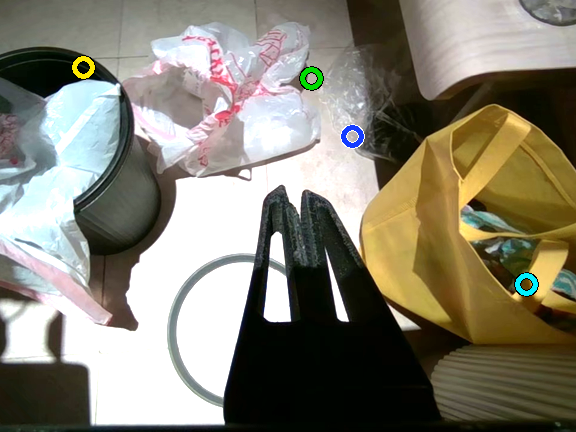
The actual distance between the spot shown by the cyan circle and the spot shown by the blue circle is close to 0.470 meters.
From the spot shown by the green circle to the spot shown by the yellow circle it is 0.462 meters.
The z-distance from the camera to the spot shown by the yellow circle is 0.503 meters.
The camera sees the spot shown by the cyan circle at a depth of 0.384 meters.
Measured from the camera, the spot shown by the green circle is 0.819 meters away.
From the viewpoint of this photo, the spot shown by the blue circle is 0.782 meters away.
